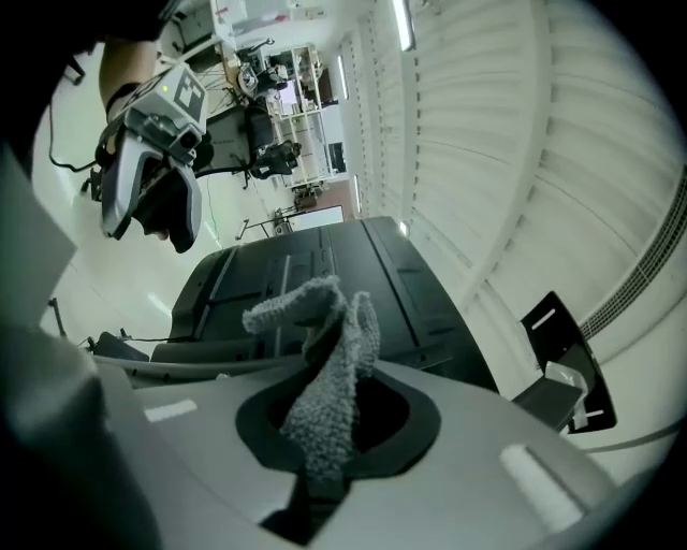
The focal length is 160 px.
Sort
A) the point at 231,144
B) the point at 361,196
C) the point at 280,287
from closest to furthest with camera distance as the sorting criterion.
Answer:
the point at 280,287
the point at 231,144
the point at 361,196

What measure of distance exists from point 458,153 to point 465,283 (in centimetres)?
139.1

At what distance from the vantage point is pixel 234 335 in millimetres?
282

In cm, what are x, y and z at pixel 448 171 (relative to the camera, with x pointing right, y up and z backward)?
(120.3, 120.2, -151.3)

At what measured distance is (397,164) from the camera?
2616 millimetres

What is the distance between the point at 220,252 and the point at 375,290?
0.536 metres

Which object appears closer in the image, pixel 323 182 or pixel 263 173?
pixel 263 173

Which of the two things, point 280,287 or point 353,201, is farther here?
point 353,201

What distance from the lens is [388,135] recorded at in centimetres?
259.1

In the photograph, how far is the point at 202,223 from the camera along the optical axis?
1.537m

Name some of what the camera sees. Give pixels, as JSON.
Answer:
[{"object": "cloth", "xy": [329, 376]}]

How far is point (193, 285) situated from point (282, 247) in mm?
294

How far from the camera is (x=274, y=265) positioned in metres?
0.279

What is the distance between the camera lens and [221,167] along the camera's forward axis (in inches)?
31.45

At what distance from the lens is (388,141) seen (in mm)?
2666

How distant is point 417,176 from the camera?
2172 mm

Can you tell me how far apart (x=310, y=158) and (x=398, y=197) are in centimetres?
308.5

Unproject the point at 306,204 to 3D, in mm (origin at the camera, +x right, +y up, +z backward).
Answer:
(-1278, 2322, -5069)
